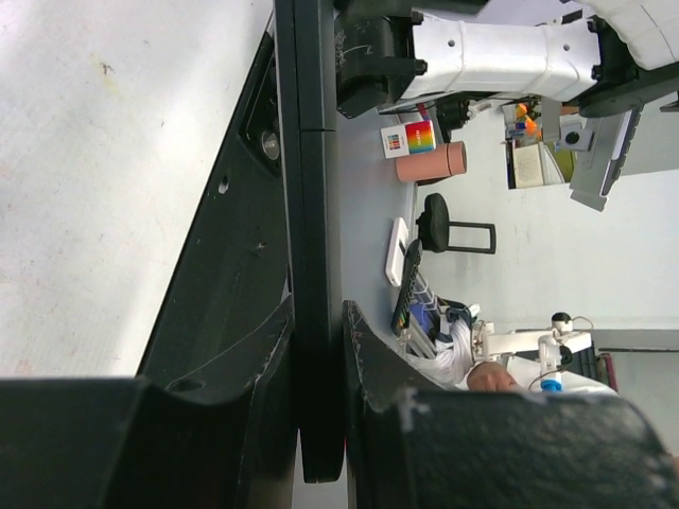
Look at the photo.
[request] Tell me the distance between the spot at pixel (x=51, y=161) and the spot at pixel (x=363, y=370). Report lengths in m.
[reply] Approximately 0.233m
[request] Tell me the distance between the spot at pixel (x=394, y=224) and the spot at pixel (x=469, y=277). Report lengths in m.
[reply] Approximately 1.700m
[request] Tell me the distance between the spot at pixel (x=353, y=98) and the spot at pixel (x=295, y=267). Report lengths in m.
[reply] Approximately 0.330m
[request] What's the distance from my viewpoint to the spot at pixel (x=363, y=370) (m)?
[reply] Approximately 0.083m
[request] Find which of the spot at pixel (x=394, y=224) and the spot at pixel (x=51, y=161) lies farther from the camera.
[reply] The spot at pixel (x=394, y=224)
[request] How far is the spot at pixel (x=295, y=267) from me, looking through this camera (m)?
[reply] Approximately 0.096m
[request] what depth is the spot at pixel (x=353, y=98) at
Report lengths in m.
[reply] Approximately 0.388m
